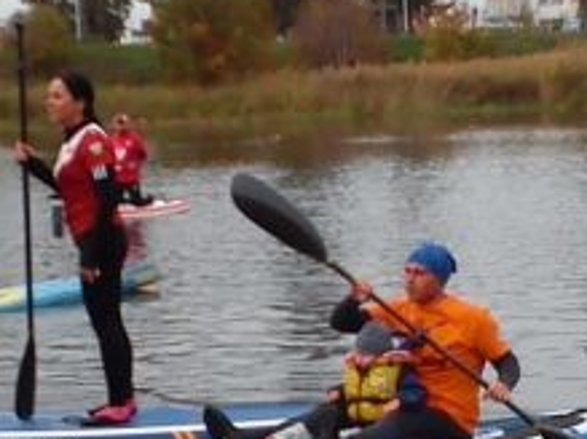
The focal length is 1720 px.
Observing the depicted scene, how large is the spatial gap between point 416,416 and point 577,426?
1.02 meters

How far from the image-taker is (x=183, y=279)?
1859 centimetres

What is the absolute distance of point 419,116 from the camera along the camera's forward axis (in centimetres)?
5423

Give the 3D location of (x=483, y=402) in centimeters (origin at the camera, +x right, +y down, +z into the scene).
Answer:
(121, 117, 1093)

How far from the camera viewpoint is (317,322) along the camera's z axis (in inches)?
593

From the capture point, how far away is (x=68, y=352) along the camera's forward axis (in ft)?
45.9

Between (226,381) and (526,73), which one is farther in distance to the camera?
(526,73)

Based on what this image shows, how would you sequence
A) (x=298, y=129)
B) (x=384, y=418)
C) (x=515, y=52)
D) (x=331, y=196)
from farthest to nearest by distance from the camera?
1. (x=515, y=52)
2. (x=298, y=129)
3. (x=331, y=196)
4. (x=384, y=418)

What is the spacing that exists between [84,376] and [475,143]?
29013mm

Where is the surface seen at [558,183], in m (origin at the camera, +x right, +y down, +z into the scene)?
(4.48, -0.61, 28.89)

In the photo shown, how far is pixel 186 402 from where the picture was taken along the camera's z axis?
38.4ft

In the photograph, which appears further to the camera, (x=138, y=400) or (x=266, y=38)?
(x=266, y=38)

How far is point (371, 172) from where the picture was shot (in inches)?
1298

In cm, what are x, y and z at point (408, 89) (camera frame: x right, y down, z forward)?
(376, -425, 5614)

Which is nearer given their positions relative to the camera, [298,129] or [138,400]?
[138,400]

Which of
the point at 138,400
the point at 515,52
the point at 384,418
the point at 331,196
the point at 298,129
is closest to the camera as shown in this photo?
the point at 384,418

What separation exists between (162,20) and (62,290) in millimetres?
49585

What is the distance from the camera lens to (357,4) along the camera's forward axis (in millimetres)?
72071

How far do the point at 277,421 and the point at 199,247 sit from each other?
12.0m

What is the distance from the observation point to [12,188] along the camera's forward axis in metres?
33.8

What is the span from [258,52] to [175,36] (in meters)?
3.17

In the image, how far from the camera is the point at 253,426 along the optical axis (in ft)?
31.5

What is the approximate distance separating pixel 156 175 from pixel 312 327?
20.9m
